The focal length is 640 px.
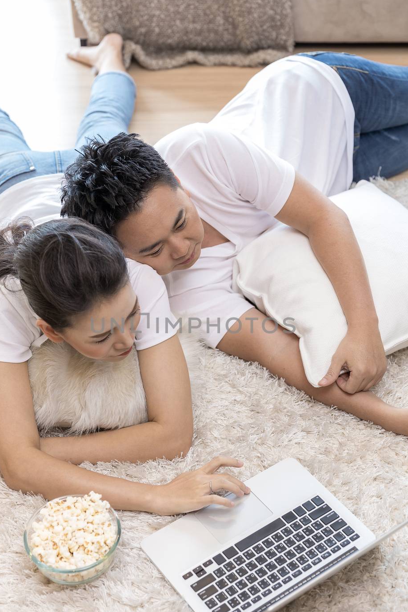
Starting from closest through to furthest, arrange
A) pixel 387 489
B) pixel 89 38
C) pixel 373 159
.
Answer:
pixel 387 489, pixel 373 159, pixel 89 38

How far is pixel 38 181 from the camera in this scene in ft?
5.13

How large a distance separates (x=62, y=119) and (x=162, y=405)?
1403 mm

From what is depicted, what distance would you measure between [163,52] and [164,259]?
5.03 feet

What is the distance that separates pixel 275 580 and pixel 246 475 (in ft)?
0.79

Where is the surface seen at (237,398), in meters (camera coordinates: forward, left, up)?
(1.34, -0.07, -0.19)

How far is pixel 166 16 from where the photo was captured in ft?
7.78

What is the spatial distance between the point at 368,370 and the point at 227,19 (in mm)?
1661

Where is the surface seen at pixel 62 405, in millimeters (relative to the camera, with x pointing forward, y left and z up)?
(1211, 270, -188)

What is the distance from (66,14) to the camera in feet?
9.28

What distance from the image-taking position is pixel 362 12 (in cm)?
247

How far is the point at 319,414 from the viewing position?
4.29 feet

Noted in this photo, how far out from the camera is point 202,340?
143cm

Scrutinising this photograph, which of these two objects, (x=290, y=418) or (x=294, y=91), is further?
(x=294, y=91)

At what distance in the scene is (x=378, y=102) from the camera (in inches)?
69.0

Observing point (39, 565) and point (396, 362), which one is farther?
point (396, 362)

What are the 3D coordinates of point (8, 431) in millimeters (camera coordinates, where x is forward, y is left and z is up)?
(1113, 342, -220)

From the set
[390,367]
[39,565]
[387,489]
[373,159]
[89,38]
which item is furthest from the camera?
[89,38]

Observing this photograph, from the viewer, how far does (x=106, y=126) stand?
1.84 m

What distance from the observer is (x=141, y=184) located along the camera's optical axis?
1.17m

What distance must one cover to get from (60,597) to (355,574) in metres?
0.46

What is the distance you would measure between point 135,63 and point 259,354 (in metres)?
1.59
